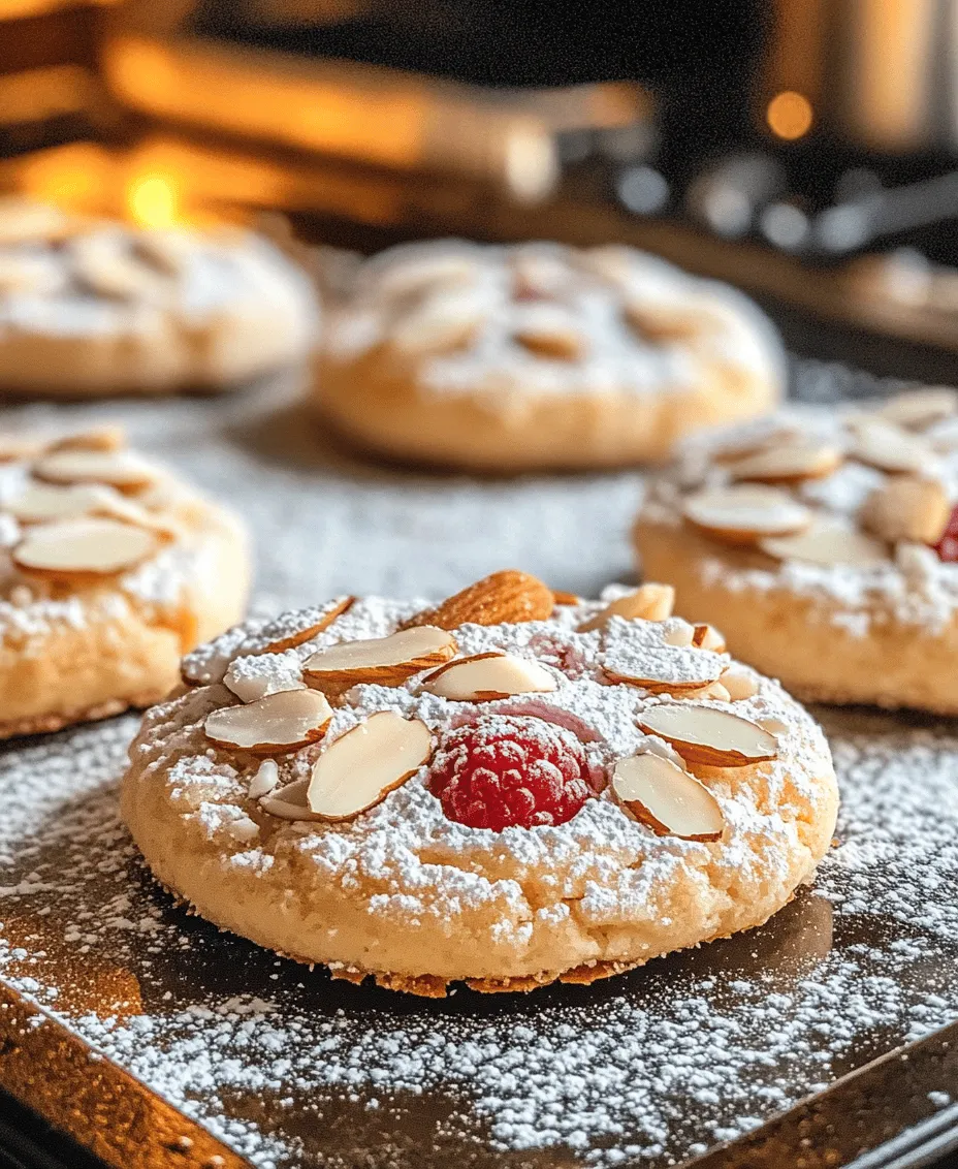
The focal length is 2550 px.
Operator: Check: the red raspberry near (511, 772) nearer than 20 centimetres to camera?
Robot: no
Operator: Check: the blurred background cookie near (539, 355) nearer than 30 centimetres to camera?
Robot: no
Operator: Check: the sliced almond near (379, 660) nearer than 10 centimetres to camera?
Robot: no
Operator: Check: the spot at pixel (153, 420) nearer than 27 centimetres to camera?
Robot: no
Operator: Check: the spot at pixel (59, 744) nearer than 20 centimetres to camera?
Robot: no
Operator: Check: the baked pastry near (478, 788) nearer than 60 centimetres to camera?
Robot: yes
